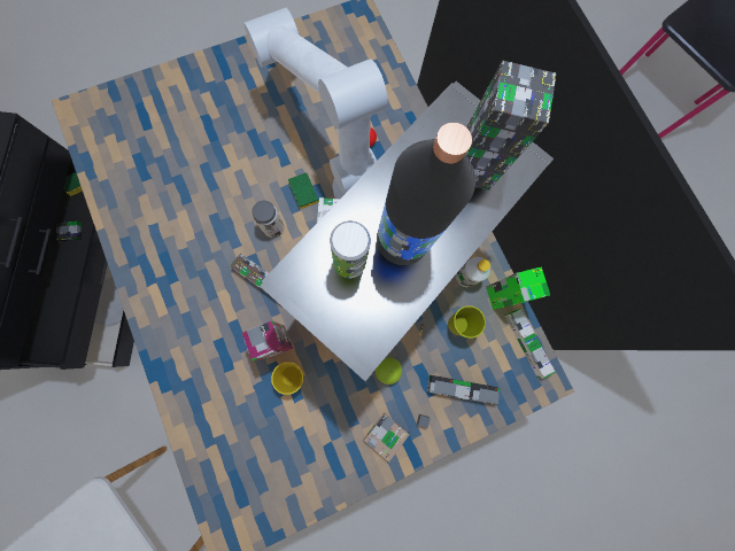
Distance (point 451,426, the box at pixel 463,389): 112 millimeters
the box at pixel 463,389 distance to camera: 1067 millimeters
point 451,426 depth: 1085 millimeters
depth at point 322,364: 1097 millimeters
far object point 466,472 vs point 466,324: point 466,472
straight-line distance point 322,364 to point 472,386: 419 millimeters
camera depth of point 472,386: 1070 millimeters
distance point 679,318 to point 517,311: 424 millimeters
